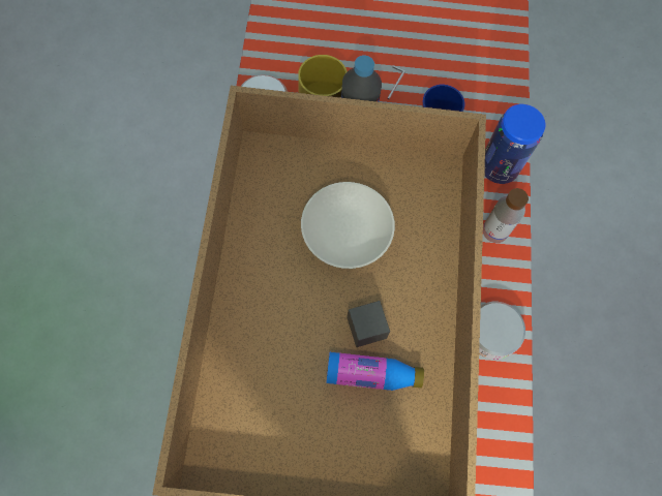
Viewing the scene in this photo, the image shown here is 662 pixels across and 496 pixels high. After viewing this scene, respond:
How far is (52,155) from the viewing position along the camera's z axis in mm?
1957

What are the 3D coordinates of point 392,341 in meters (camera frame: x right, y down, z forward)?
(0.095, 0.144, 1.026)

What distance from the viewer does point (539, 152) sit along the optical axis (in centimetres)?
201.2

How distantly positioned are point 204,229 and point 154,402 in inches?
35.91

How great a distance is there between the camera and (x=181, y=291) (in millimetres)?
1824

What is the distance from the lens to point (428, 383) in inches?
39.54

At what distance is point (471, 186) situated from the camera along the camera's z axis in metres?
1.039

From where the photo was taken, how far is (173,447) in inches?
34.30

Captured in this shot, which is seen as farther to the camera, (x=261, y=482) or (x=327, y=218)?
(x=327, y=218)

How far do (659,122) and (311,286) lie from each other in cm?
152.7

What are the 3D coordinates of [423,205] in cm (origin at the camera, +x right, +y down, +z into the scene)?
(15.4, -7.1, 110.9)

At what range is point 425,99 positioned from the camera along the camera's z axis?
3.638 feet

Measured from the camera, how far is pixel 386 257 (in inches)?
42.27

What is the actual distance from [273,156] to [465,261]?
0.369 metres

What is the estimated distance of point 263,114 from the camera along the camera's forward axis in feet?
3.577

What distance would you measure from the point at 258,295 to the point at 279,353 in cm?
9.9

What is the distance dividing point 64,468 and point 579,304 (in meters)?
1.411

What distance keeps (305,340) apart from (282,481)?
20.5 centimetres

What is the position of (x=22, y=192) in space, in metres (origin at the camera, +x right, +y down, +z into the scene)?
(-0.873, -0.157, 1.913)

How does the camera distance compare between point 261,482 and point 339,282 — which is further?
point 339,282
